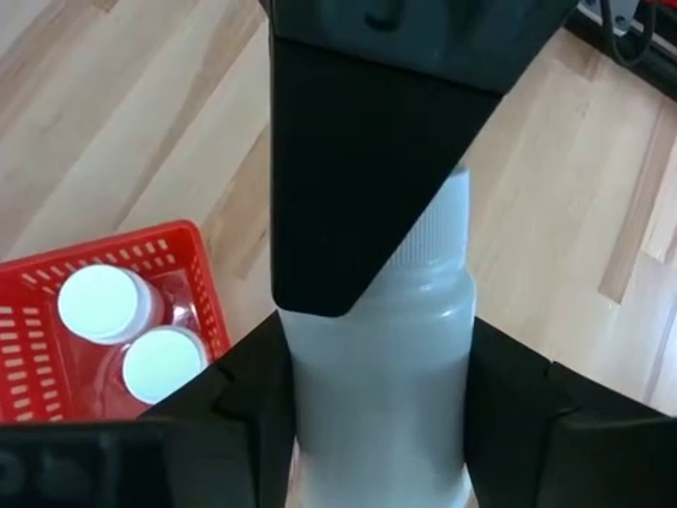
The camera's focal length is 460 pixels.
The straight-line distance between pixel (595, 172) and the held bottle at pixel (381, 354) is 38.0cm.
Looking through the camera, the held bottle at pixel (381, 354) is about 7.5cm away.
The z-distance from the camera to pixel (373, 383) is 7.6cm.
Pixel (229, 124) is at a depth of 32.3cm.
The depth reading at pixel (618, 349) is 35.6cm.
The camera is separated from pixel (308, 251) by 6.4cm.
